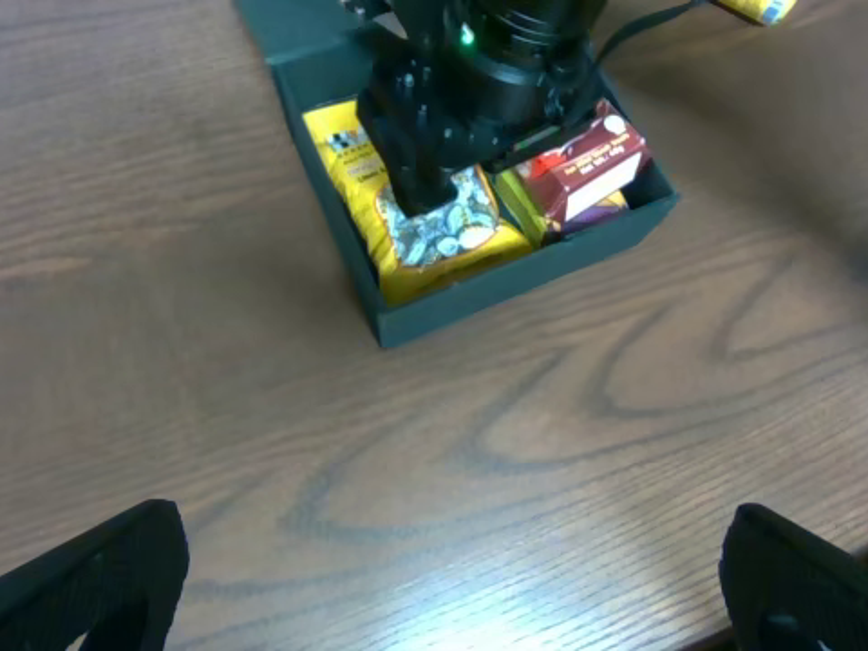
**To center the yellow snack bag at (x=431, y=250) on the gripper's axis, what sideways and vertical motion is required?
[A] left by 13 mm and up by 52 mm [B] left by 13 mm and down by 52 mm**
B

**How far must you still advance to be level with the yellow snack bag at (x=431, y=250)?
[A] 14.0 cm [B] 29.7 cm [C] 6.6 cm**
B

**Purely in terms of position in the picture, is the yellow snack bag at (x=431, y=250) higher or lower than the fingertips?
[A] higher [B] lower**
A

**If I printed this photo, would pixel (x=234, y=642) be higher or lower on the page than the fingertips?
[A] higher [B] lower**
B

